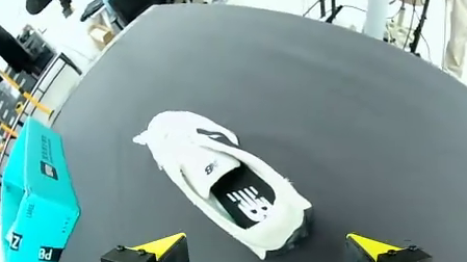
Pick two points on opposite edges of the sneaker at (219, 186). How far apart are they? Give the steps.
Real span ≈ 8.1 cm
Edges: (200, 209), (249, 153)
Span in the image = √((249 − 200)² + (209 − 153)²) = 74 px
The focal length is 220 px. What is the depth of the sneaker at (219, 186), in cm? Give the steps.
Distance from the camera = focal length × real span / span in the image = 220 × 8.1 / 74 = 24.1 cm
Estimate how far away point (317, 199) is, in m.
0.277
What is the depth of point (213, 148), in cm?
24.2
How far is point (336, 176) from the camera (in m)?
0.284
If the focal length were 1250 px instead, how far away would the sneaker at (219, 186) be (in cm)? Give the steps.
Distance from the camera = focal length × real span / span in the image = 1250 × 8.1 / 74 = 136.8 cm
